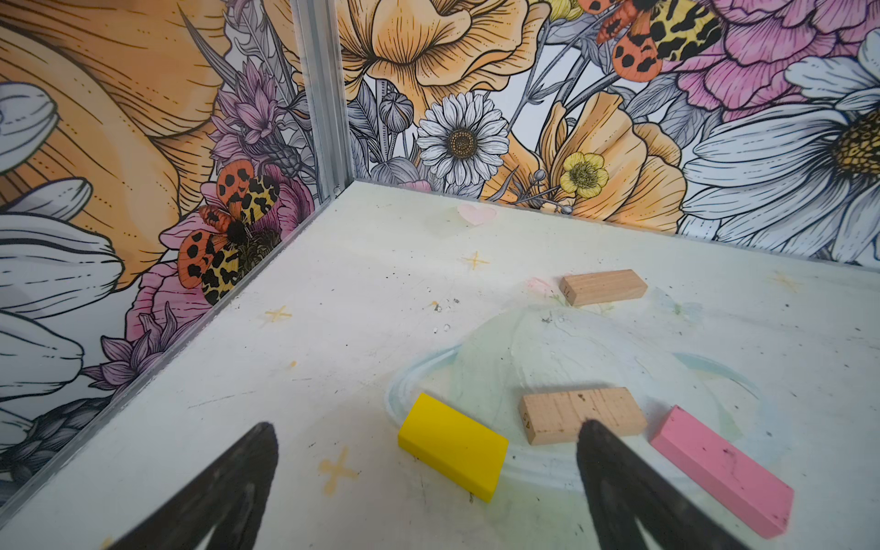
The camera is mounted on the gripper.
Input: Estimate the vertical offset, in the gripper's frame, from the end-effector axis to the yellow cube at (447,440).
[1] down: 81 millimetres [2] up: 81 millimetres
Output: 1
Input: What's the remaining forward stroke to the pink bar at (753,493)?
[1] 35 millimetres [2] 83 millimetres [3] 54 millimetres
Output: 1
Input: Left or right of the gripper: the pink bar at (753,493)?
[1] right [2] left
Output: 1
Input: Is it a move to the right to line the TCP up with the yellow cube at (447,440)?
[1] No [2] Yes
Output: 2
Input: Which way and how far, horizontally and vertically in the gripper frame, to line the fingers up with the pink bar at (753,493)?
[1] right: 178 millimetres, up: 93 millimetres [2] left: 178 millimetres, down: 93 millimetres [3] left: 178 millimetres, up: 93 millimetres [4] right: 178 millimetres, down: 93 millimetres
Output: 4
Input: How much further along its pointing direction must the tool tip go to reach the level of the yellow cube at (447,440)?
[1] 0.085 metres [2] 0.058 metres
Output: 2
